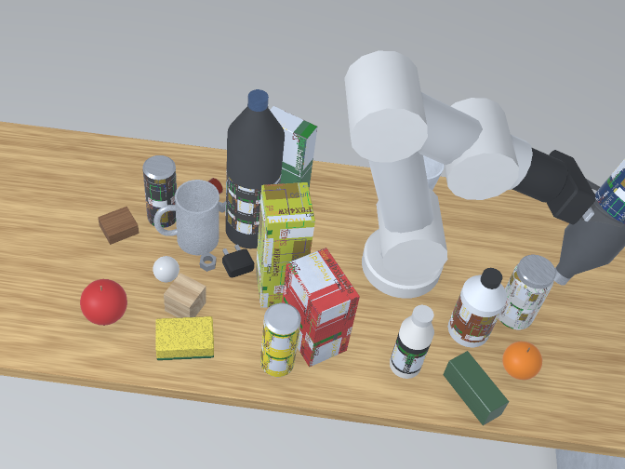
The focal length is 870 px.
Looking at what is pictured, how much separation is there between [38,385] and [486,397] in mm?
1274

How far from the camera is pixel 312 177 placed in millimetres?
1589

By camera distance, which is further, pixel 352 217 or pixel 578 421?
pixel 352 217

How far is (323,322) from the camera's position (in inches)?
49.29

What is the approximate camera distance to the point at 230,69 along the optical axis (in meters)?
2.914

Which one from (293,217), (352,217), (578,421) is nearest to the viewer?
(293,217)

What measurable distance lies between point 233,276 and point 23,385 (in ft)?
3.177

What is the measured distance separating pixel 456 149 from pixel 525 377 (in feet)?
1.239

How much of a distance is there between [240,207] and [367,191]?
28.7 cm

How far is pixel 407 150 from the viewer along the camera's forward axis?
1172 mm

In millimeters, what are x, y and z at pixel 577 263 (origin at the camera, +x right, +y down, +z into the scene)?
(424, 47, 1410)

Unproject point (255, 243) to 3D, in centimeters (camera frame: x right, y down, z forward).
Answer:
(-9.7, 1.5, 146.6)

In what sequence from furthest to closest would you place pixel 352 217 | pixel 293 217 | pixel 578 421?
pixel 352 217 > pixel 578 421 > pixel 293 217

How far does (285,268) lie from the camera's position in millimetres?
1326

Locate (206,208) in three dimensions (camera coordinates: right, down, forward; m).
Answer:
(-0.181, -0.043, 1.464)

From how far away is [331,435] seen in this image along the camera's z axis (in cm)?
213.5

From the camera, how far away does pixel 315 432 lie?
2.136 meters

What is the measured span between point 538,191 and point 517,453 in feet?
3.449

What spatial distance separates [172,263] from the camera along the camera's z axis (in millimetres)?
1394

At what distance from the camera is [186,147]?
1.606 m

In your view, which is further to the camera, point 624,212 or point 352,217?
point 352,217

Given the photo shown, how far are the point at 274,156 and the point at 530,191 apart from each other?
386mm
